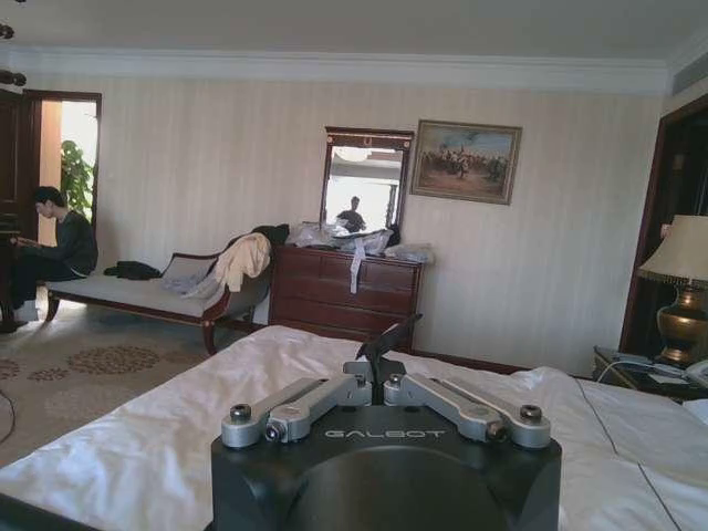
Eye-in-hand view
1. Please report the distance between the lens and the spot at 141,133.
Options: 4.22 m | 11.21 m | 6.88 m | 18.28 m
4.22 m
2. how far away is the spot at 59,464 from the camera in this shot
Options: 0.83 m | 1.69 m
0.83 m
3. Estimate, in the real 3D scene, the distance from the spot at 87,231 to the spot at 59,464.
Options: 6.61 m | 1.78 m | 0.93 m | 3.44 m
3.44 m
